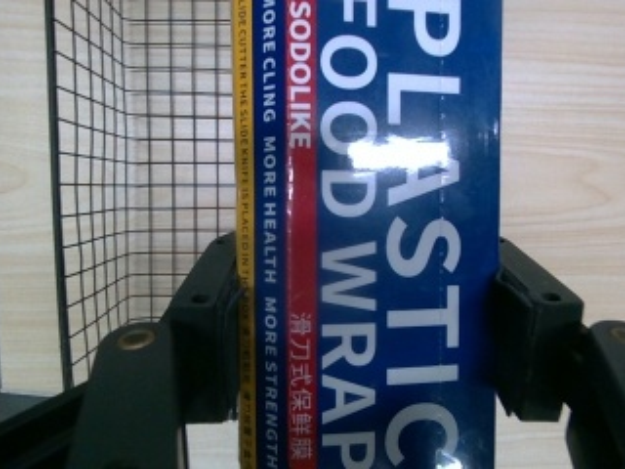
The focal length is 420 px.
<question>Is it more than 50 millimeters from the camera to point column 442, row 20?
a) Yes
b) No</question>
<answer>a</answer>
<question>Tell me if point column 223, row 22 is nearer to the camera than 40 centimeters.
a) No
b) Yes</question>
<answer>b</answer>
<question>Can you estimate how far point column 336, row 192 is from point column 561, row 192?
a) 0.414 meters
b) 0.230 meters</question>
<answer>b</answer>
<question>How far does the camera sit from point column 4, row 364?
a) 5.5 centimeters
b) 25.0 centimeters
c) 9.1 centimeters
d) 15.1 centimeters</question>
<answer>b</answer>
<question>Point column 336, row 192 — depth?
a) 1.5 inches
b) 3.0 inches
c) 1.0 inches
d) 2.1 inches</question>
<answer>b</answer>
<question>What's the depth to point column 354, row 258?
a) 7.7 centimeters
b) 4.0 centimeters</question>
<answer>a</answer>
